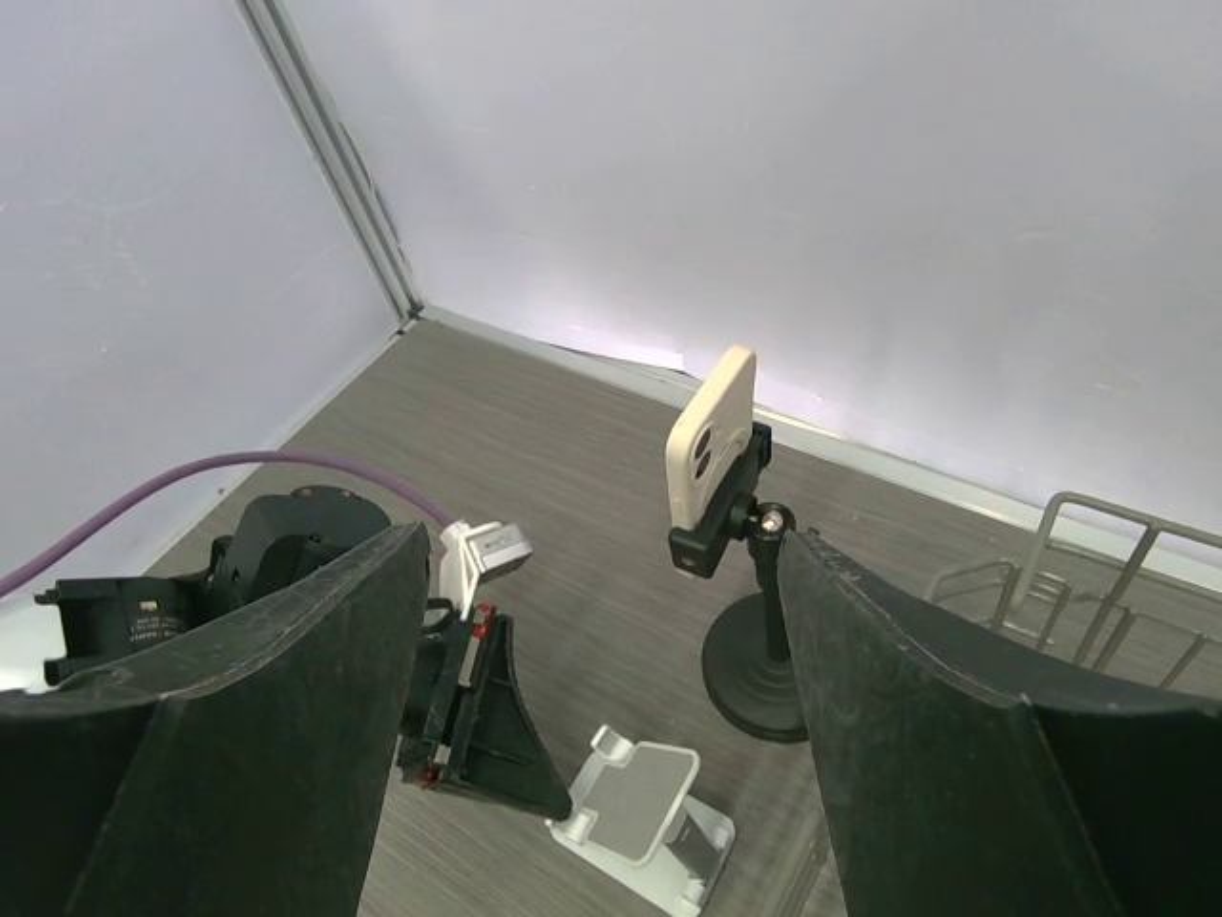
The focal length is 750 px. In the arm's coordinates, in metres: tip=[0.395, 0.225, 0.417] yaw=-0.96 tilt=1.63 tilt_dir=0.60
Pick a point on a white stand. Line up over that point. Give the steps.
White stand: pixel (659, 841)
Spot straight below the gripper: below the picture
Error right in the picture ≈ -0.024 m
Error up in the picture ≈ 0.028 m
Picture right, in the arm's axes = (cos(yaw), sin(yaw)) = (cos(-0.96), sin(-0.96)) = (0.574, -0.819)
Picture up, in the arm's axes = (-sin(yaw), cos(yaw)) = (0.819, 0.574)
Move = error right · picture right + error up · picture up = -0.024 · (0.574, -0.819) + 0.028 · (0.819, 0.574) = (0.009, 0.036) m
New position = tip + move = (0.395, 0.225) + (0.009, 0.036) = (0.404, 0.261) m
Distance to move = √(0.009² + 0.036²) = 0.037 m
Lined up before moving (within 0.02 m)? 0.037 ≥ 0.02, so no
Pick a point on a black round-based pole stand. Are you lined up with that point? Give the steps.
Black round-based pole stand: pixel (745, 660)
Spot straight below the gripper: below the picture
Error right in the picture ≈ 0.031 m
Error up in the picture ≈ 0.171 m
Picture right, in the arm's axes = (cos(yaw), sin(yaw)) = (cos(-0.96), sin(-0.96)) = (0.574, -0.819)
Picture up, in the arm's axes = (-sin(yaw), cos(yaw)) = (0.819, 0.574)
Move = error right · picture right + error up · picture up = 0.031 · (0.574, -0.819) + 0.171 · (0.819, 0.574) = (0.158, 0.073) m
New position = tip + move = (0.395, 0.225) + (0.158, 0.073) = (0.553, 0.298) m
Distance to move = √(0.158² + 0.073²) = 0.174 m
Lined up (within 0.02 m)? 0.174 ≥ 0.02, so no
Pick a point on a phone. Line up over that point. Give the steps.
Phone: pixel (711, 434)
Spot straight below the gripper: below the picture
Error right in the picture ≈ 0.024 m
Error up in the picture ≈ 0.167 m
Picture right, in the arm's axes = (cos(yaw), sin(yaw)) = (cos(-0.96), sin(-0.96)) = (0.574, -0.819)
Picture up, in the arm's axes = (-sin(yaw), cos(yaw)) = (0.819, 0.574)
Move = error right · picture right + error up · picture up = 0.024 · (0.574, -0.819) + 0.167 · (0.819, 0.574) = (0.151, 0.076) m
New position = tip + move = (0.395, 0.225) + (0.151, 0.076) = (0.546, 0.301) m
Distance to move = √(0.151² + 0.076²) = 0.169 m
Lined up before moving (within 0.02 m)? 0.169 ≥ 0.02, so no
